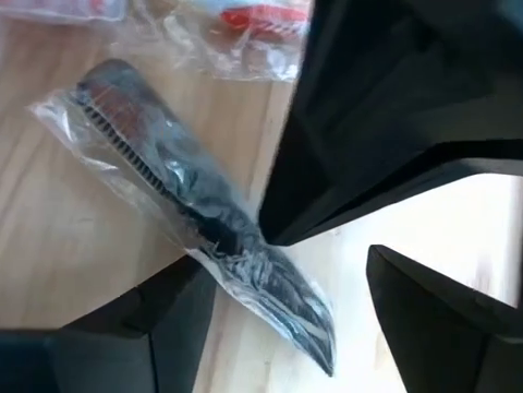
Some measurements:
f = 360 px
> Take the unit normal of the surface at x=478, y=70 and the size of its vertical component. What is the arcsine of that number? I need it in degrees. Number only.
23
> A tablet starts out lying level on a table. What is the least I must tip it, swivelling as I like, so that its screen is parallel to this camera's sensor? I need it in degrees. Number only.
39
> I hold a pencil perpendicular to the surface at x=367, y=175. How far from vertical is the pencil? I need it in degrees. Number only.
59
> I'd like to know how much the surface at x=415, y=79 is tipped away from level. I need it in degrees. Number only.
75
